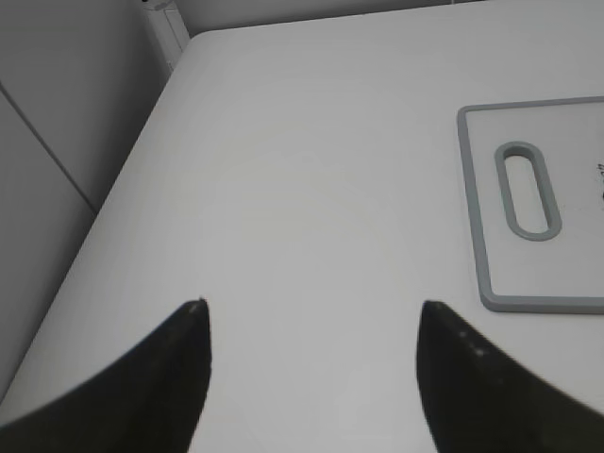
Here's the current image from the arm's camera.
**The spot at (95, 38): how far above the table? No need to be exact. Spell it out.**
Three inches

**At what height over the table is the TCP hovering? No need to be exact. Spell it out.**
Eight inches

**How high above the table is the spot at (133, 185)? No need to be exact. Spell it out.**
Zero inches

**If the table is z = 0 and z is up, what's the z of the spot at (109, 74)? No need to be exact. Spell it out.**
Two inches

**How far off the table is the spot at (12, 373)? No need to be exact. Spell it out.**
Zero inches

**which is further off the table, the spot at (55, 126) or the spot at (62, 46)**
The spot at (62, 46)

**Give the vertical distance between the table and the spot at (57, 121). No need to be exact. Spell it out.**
Three inches

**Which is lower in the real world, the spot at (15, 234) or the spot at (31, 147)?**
The spot at (15, 234)

